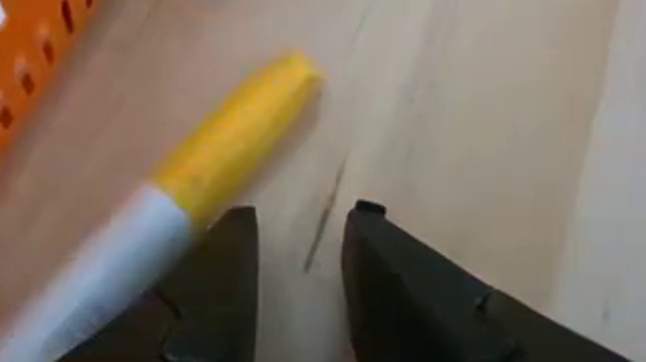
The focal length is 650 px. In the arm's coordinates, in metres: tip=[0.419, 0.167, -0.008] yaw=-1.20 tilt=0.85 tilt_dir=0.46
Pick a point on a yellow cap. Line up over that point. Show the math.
Yellow cap: at (214, 161)
Where the gripper would land: (304, 243)
Error right in the image ≈ -0.015 m
Error up in the image ≈ 0.012 m
Image right, in the arm's axes = (cos(yaw), sin(yaw)) = (cos(-1.20), sin(-1.20)) = (0.362, -0.932)
Image up, in the arm's axes = (-sin(yaw), cos(yaw)) = (0.932, 0.362)
Move = error right × image right + error up × image up = -0.015 × (0.362, -0.932) + 0.012 × (0.932, 0.362) = (0.006, 0.018) m
Goal = tip + move = (0.419, 0.167) + (0.006, 0.018) = (0.425, 0.185) m
Length of the move = √(0.006² + 0.018²) = 0.019 m
Lined up before moving (within 0.02 m)? 0.019 < 0.02, so yes
